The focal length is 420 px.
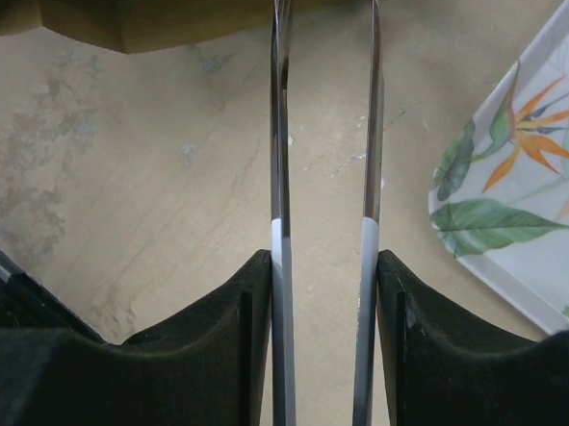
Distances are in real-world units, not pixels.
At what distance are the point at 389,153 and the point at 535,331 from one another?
0.450 feet

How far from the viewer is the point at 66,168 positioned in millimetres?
382

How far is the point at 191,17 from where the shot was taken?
26.1 cm

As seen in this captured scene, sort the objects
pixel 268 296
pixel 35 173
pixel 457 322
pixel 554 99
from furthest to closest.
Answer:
pixel 35 173
pixel 554 99
pixel 268 296
pixel 457 322

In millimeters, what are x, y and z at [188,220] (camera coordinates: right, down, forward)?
(-73, 6, 330)

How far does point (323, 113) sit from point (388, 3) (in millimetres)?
80

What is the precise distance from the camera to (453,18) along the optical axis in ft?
0.79

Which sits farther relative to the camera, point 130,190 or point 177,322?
point 130,190

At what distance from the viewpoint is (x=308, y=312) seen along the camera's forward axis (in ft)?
0.95

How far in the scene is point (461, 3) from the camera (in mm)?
239

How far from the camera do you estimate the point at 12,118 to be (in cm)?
40.9

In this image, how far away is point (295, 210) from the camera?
29.1 cm

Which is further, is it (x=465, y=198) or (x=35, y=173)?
(x=35, y=173)

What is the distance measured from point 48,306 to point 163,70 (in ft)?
0.78

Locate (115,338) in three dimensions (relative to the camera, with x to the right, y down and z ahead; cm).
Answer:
(-14.2, 10.6, 36.7)

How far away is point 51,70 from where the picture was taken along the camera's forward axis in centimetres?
38.5

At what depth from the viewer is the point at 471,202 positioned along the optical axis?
237 mm

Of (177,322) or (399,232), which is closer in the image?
(177,322)

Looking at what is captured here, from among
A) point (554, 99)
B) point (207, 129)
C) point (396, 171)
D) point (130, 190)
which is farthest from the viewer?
point (130, 190)

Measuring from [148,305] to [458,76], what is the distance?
28.7cm

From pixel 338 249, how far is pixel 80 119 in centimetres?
25.2

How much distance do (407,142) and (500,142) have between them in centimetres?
5.5

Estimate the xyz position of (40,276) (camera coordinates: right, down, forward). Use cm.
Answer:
(-22.0, 5.8, 40.1)
